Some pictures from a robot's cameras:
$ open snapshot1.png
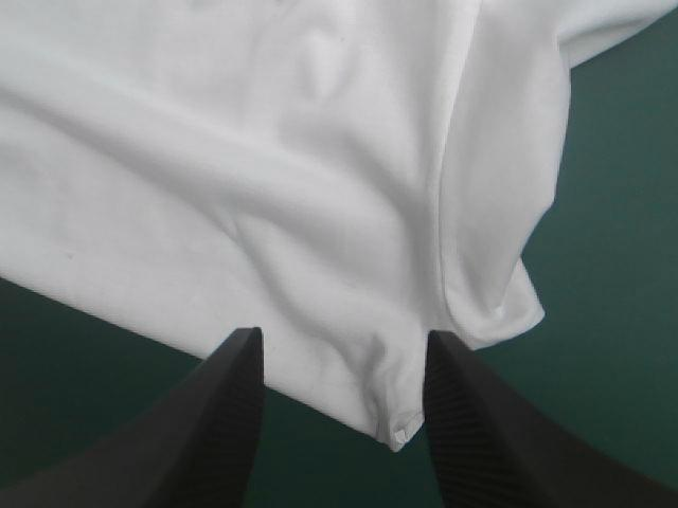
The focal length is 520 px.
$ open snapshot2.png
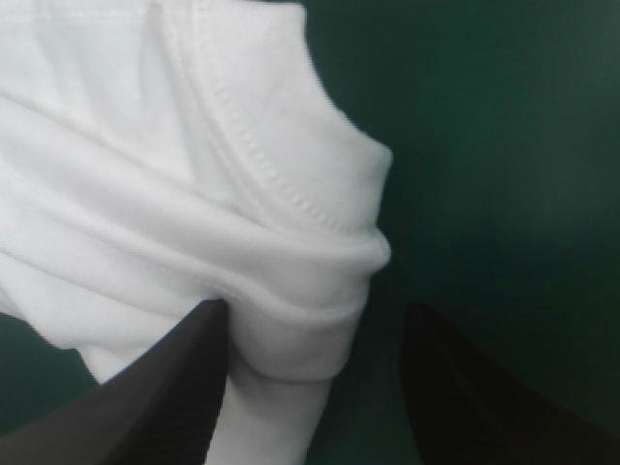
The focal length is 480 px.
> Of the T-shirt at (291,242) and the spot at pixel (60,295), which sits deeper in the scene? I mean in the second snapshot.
the spot at pixel (60,295)
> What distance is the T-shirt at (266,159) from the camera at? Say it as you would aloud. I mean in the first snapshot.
twenty-four centimetres
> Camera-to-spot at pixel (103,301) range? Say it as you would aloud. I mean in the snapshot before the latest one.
twenty-six centimetres
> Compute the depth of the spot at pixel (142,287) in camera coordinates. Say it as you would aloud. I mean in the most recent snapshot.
thirteen centimetres
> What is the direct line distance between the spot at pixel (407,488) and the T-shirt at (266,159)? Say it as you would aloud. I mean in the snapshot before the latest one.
seventeen centimetres
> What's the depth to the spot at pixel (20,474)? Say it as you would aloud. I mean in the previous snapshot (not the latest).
twenty-nine centimetres
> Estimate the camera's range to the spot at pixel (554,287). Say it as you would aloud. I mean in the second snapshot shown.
eleven centimetres
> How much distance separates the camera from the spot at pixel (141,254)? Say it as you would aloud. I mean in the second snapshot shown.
twelve centimetres
